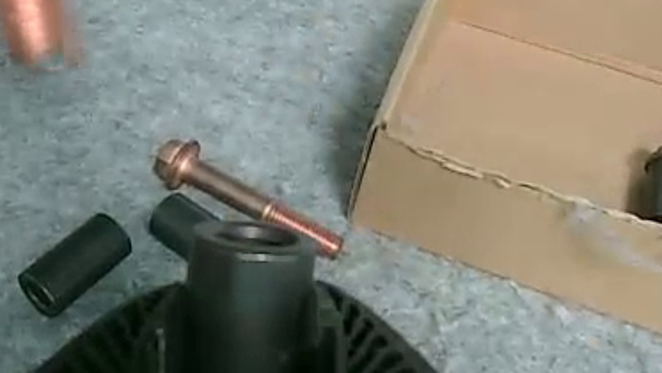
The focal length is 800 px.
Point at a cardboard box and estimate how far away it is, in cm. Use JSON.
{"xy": [549, 68], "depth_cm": 37.9}
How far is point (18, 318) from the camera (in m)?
0.252
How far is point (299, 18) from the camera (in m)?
0.385
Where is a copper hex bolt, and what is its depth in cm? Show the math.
Position in the image: (178, 166)
Edges: (157, 153), (326, 227)
Span in the image = √((326 - 157)² + (227 - 153)²) = 184 px
Actual span ≈ 6.8 cm
Distance from the camera = focal length × actual span / span in the image = 800 × 6.8 / 184 = 29.6 cm
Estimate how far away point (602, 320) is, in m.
0.280
